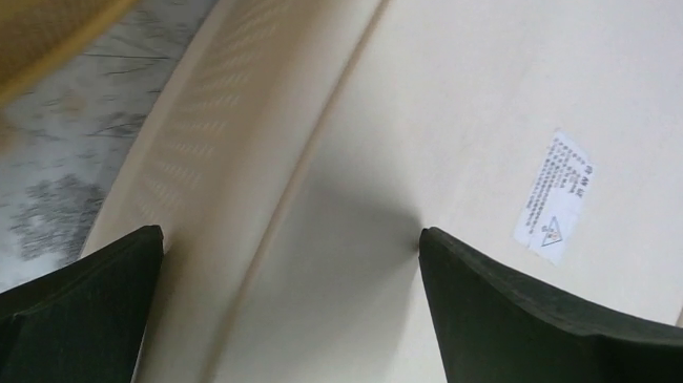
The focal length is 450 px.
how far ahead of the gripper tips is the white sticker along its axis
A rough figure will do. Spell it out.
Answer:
two centimetres
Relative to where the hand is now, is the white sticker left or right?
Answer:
right
